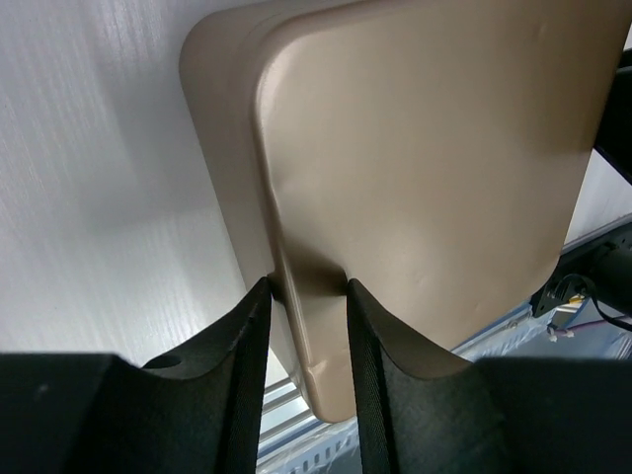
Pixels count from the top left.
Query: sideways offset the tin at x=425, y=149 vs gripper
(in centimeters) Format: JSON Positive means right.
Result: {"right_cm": 4.1}
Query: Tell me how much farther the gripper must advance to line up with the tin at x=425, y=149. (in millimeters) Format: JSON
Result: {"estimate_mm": 27}
